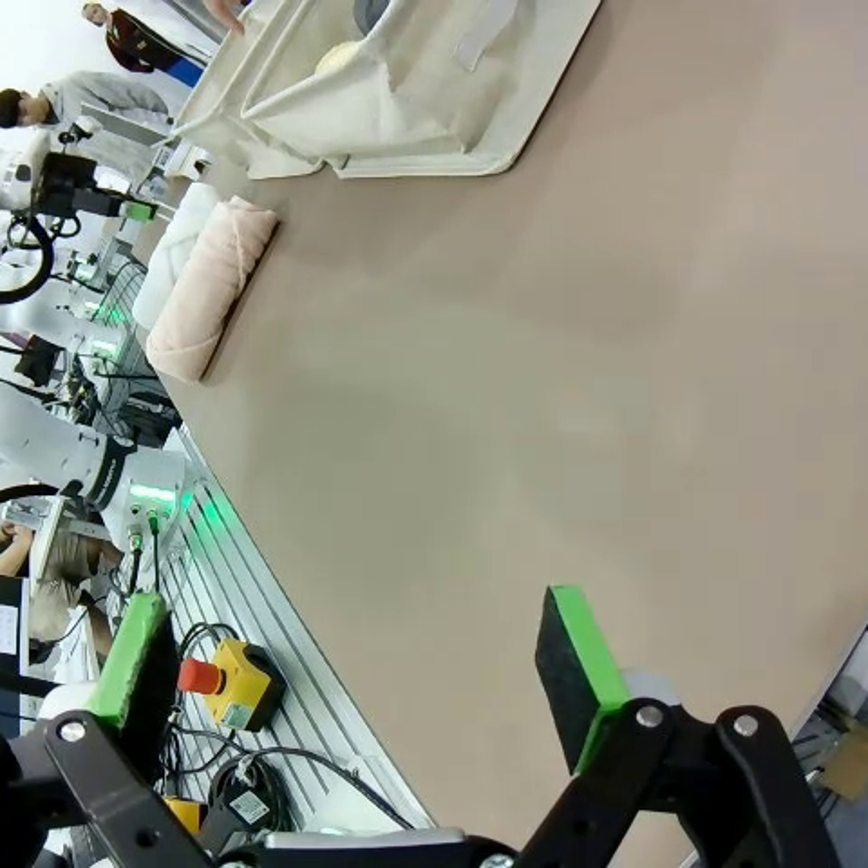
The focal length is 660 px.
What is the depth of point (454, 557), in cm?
33.2
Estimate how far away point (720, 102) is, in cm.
27.0
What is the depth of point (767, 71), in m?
0.25
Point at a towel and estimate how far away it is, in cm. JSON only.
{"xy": [183, 342], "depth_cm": 71.1}
